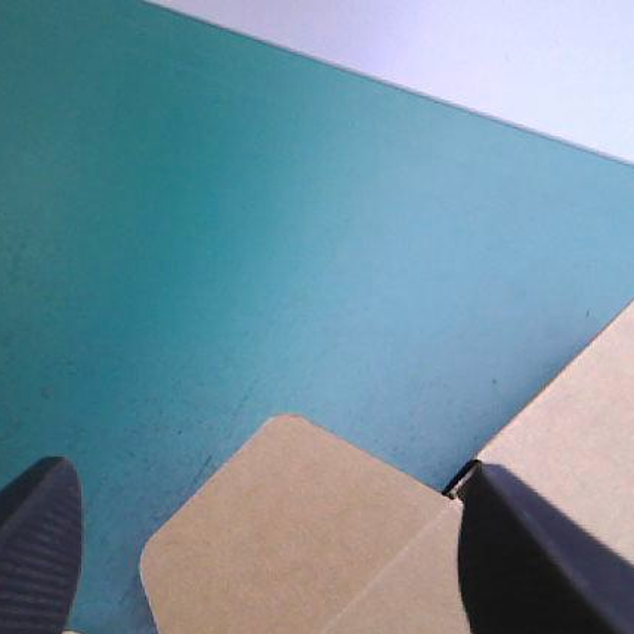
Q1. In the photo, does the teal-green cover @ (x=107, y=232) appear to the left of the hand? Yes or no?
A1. yes

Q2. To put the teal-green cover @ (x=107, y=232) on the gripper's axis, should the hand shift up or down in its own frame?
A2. down

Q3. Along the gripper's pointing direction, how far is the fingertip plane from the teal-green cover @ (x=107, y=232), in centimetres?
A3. roughly 42.9cm

